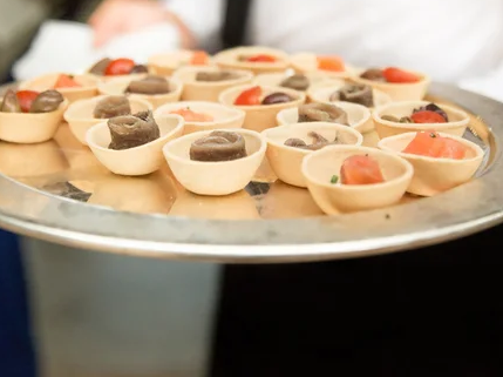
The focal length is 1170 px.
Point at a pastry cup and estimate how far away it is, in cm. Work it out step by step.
Position in the image: (354, 193)
Opposite edges: (305, 177), (409, 181)
Span in pixels = sqrt((409 - 305)^2 + (181 - 177)^2) = 104 px
True span ≈ 5.1 cm
Distance from the camera = focal length * true span / span in pixels = 1170 * 5.1 / 104 = 57.4 cm
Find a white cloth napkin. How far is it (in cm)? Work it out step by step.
Position in the image: (82, 51)
Opposite edges: (13, 66), (178, 36)
Span in pixels = sqrt((178 - 13)^2 + (66 - 36)^2) = 168 px
True span ≈ 12.9 cm
Distance from the camera = focal length * true span / span in pixels = 1170 * 12.9 / 168 = 89.8 cm
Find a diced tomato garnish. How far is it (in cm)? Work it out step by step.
Position in the image: (360, 170)
Opposite edges: (340, 169), (382, 174)
Span in pixels = sqrt((382 - 340)^2 + (174 - 169)^2) = 42 px
True span ≈ 2.1 cm
Distance from the camera = focal length * true span / span in pixels = 1170 * 2.1 / 42 = 58.5 cm
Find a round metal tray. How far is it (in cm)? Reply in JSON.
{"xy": [225, 221], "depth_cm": 54.3}
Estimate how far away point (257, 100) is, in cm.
72.0
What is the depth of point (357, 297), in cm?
82.8
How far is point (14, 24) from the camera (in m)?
1.034
